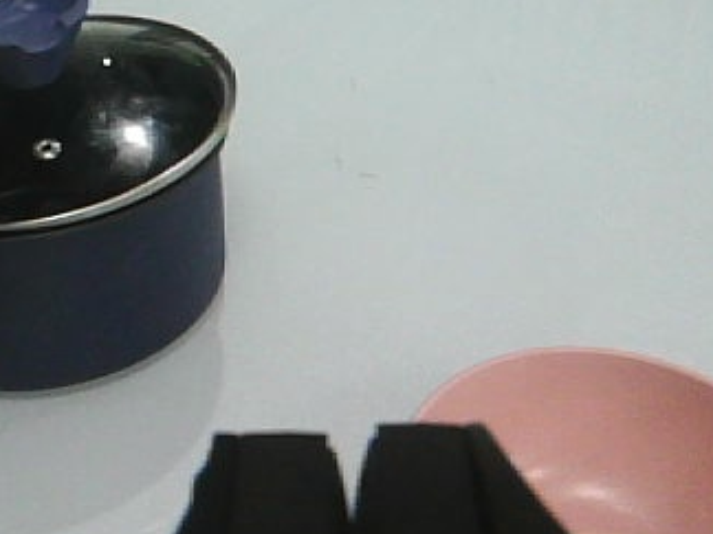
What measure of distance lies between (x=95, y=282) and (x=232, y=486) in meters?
0.327

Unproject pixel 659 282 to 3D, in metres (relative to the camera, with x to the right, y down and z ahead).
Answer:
(0.143, 0.007, 0.520)

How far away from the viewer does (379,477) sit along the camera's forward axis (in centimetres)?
10.7

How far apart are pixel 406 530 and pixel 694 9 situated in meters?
0.748

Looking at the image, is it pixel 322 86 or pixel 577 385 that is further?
pixel 322 86

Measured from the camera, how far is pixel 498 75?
2.267 ft

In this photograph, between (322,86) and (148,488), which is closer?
(148,488)

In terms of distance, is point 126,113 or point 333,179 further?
point 333,179

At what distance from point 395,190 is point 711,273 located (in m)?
0.164

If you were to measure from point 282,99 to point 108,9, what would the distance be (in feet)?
0.619

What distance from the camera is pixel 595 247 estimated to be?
1.777 feet

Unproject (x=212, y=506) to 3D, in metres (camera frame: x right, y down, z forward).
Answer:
(-0.013, 0.022, 0.101)

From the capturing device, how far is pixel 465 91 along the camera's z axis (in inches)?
26.52

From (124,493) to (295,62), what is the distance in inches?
14.48

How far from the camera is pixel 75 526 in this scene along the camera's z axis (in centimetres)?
39.6

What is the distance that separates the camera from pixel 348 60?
0.705 m

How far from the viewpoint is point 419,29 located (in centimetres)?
74.4

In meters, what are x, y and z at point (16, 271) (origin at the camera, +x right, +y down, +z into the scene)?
(-0.127, 0.002, 0.401)

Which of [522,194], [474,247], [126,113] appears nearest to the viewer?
[126,113]

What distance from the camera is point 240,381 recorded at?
0.459 metres

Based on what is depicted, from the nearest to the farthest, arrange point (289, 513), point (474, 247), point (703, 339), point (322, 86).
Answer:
point (289, 513)
point (703, 339)
point (474, 247)
point (322, 86)

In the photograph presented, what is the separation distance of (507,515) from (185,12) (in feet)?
2.330

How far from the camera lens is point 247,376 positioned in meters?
0.461
